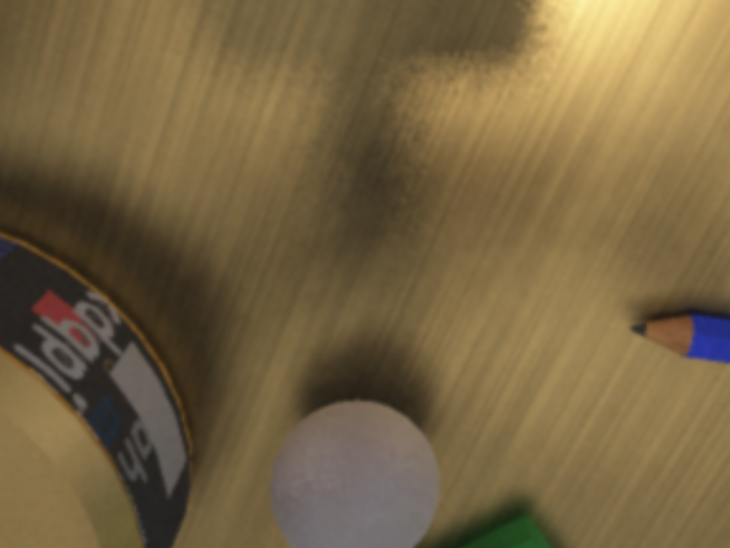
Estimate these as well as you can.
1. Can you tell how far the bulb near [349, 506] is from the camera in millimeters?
140
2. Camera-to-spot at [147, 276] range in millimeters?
157
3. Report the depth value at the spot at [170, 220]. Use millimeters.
153
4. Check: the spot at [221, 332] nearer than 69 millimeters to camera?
No
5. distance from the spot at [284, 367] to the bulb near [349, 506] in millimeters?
31
